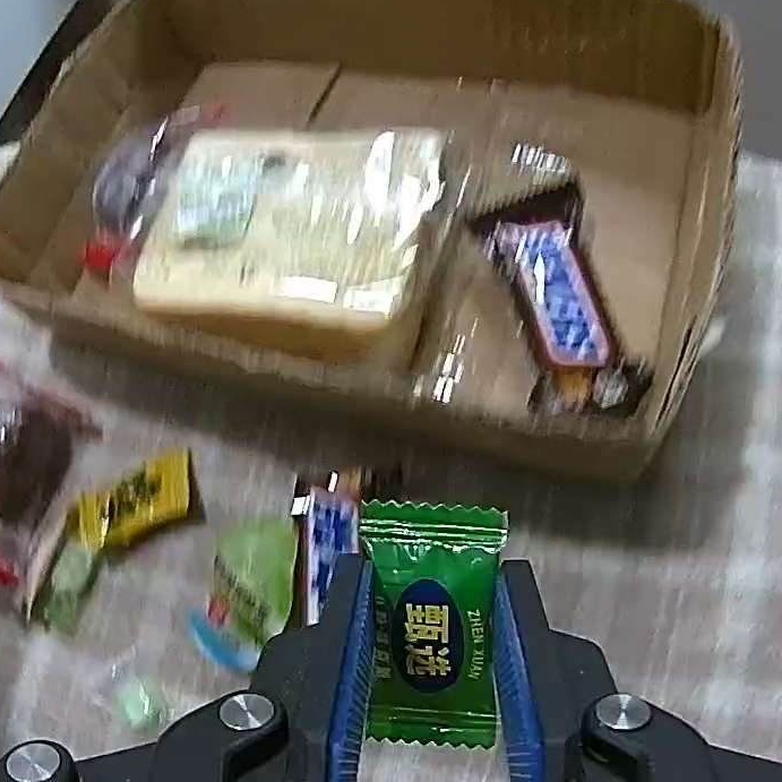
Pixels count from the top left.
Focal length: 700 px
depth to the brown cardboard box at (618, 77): 24.9 cm
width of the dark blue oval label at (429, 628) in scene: 1.3 cm
